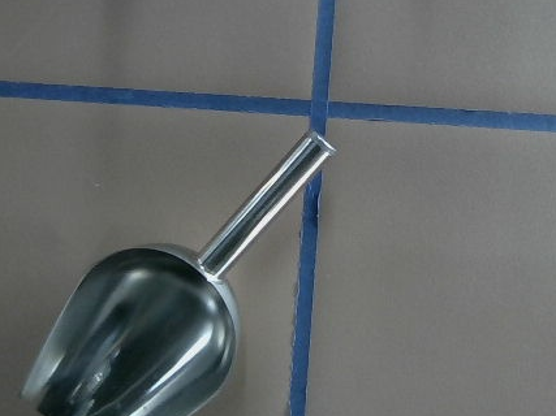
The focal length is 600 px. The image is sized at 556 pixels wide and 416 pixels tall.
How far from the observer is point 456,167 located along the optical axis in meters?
0.36

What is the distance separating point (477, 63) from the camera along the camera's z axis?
35.4 cm

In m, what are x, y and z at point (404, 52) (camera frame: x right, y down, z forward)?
(0.076, -0.094, 0.357)

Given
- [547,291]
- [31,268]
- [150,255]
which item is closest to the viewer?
[150,255]

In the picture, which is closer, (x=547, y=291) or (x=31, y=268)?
(x=547, y=291)

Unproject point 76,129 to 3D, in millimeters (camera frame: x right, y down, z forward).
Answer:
(-126, -49, 375)

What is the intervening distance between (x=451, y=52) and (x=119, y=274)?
0.760 ft

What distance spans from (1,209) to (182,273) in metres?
0.14

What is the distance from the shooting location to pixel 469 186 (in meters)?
0.36

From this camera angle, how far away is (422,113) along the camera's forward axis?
1.173 ft

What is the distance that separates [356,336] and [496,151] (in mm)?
139

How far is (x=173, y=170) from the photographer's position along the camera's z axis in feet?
1.22

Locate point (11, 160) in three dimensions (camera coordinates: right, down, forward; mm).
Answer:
(-167, -30, 380)

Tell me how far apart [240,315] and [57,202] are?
0.437ft

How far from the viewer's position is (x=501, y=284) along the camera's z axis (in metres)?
0.36

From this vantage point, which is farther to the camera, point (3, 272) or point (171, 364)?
point (3, 272)

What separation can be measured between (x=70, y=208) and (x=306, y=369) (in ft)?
0.58

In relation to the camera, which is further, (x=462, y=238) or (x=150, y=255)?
(x=462, y=238)

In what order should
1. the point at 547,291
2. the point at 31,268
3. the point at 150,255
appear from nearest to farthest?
1. the point at 150,255
2. the point at 547,291
3. the point at 31,268

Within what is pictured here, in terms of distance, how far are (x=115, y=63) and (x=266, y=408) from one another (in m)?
0.23

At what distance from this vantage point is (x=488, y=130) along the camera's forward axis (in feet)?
1.16

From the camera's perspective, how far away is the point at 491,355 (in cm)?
36.0

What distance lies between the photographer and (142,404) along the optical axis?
0.35 m
